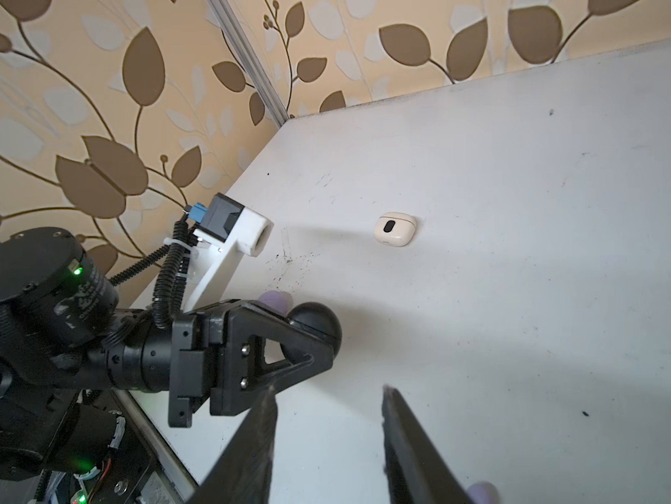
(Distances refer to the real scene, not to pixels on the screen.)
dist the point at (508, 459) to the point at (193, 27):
92.0 centimetres
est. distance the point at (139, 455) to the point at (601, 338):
48.3 centimetres
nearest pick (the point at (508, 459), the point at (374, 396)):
The point at (508, 459)
